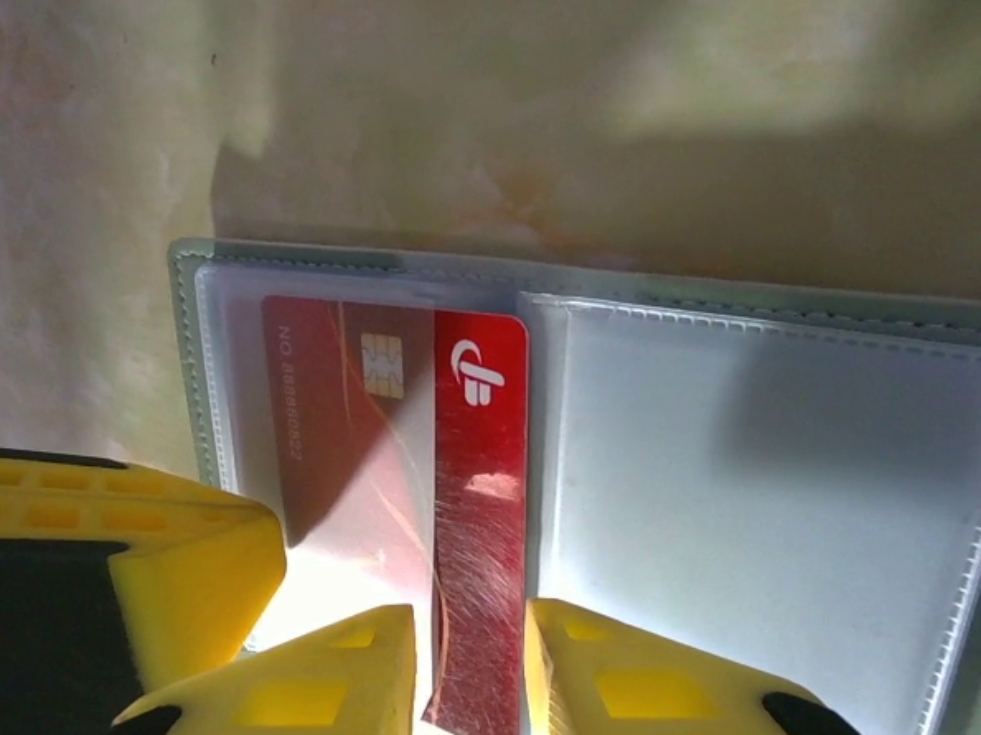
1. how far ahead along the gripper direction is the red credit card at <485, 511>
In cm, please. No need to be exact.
Around 2 cm
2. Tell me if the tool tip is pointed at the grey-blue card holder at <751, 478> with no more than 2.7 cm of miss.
No
